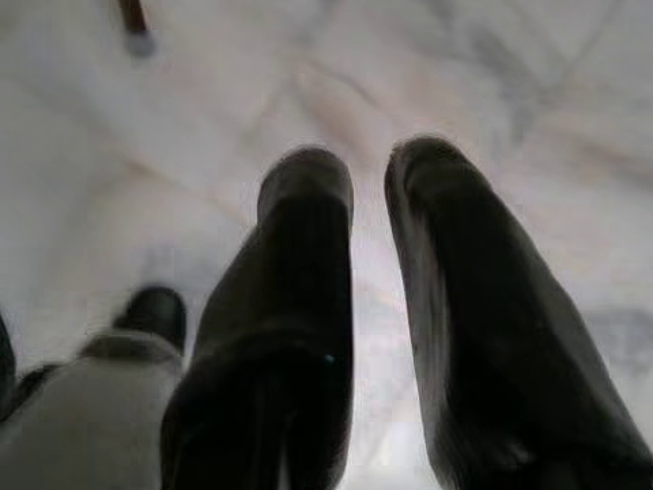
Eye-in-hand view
Question: Could you work out the distance between the spot at pixel column 144, row 101 and the floor at column 622, row 102?
Answer: The distance is about 0.635 metres.

Question: From the camera, how far is the floor at column 622, row 102?
Answer: Depth: 0.755 metres.

Question: Determine the distance from the spot at pixel column 479, row 38 to the spot at pixel column 538, row 124.
Answer: About 0.133 metres.

Question: Say the depth of the spot at pixel column 144, row 101.
Answer: Estimated at 0.614 metres.

